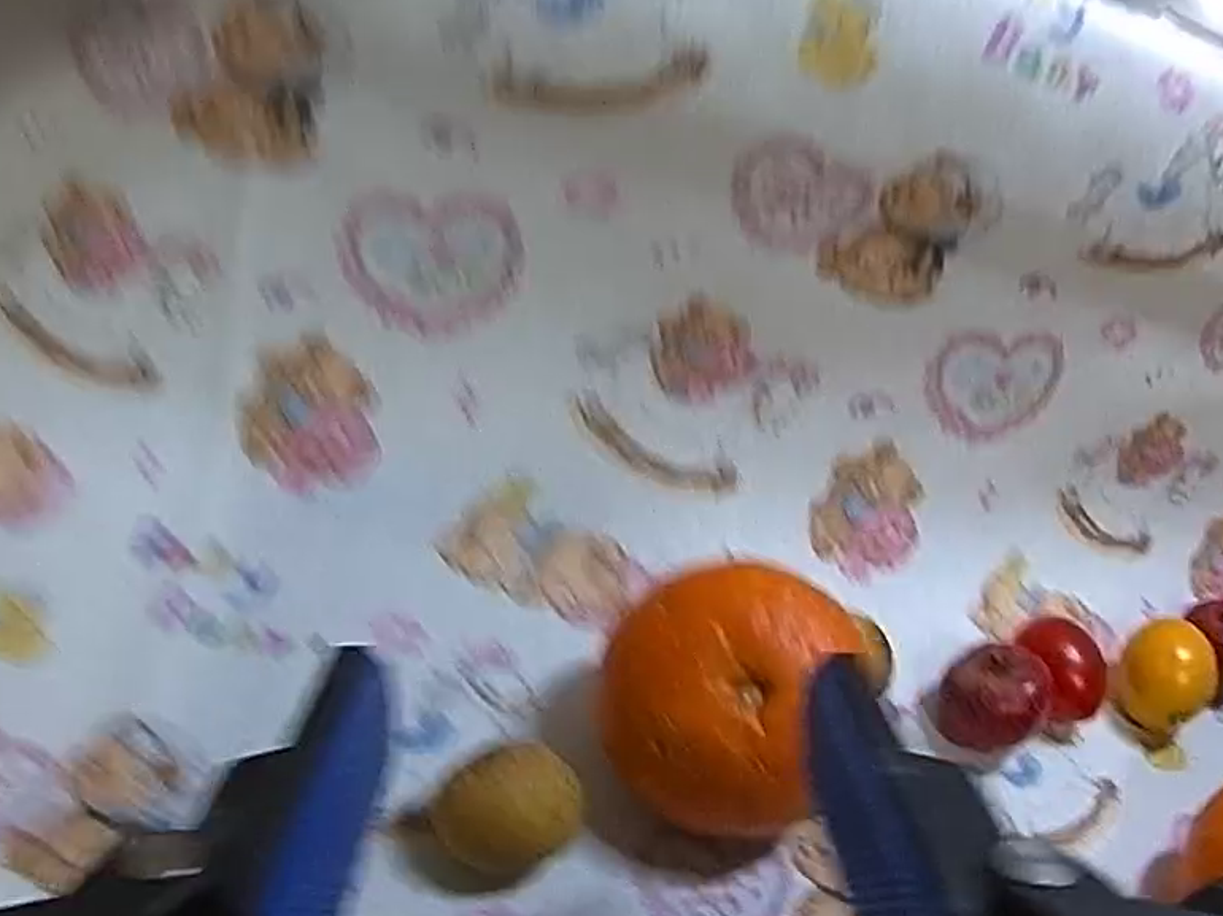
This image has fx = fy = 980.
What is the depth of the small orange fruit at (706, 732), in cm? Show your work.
True size ≈ 4.8 cm
Edge pixels: (674, 825), (765, 564)
Apparent size = √((765 - 674)² + (825 - 564)²) = 276 px
Depth = focal length · true size / apparent size = 980 · 4.8 / 276 = 17.0 cm
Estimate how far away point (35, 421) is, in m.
0.193
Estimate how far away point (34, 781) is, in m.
0.141
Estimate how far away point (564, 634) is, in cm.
20.0
